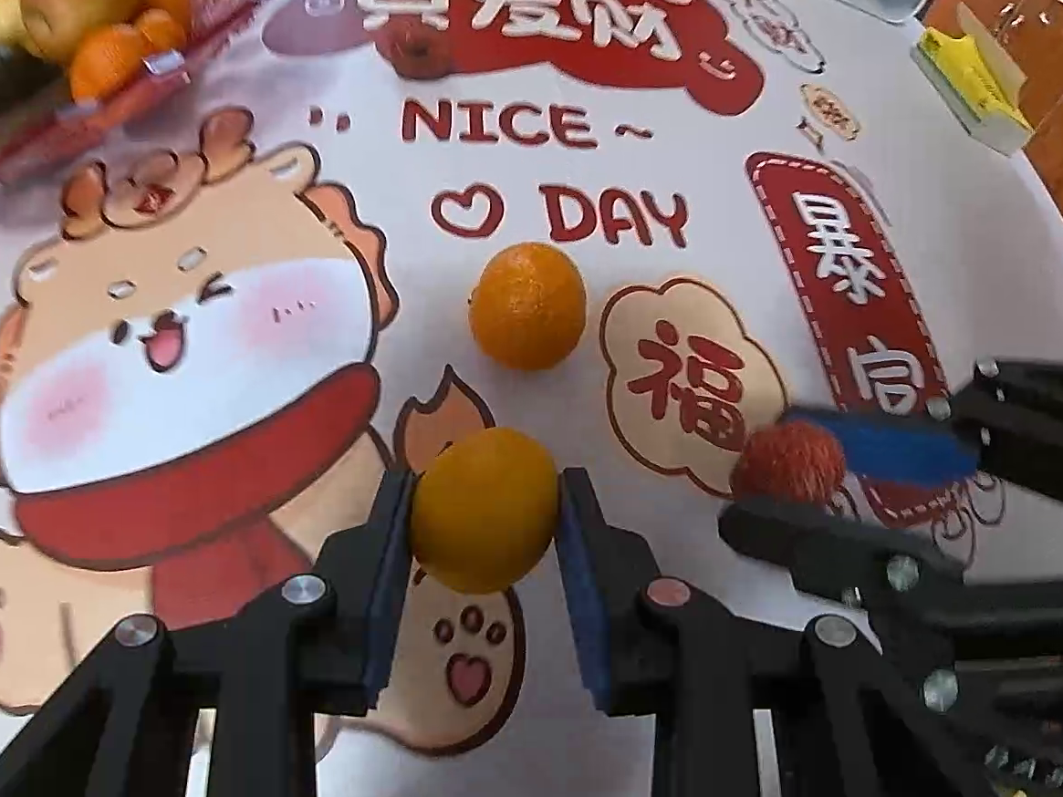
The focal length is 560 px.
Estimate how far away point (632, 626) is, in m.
0.07
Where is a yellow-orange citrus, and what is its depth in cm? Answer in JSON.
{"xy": [484, 512], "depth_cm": 10.5}
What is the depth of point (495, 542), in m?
0.10
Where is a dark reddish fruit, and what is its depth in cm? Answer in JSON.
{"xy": [418, 48], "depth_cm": 24.4}
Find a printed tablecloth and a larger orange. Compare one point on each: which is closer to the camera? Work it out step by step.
Printed tablecloth: pixel (206, 274), depth ≈ 19.8 cm
Larger orange: pixel (526, 306), depth ≈ 16.9 cm
Depths: 16.9 < 19.8
Closer to the camera: larger orange
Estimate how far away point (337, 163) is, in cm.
22.9
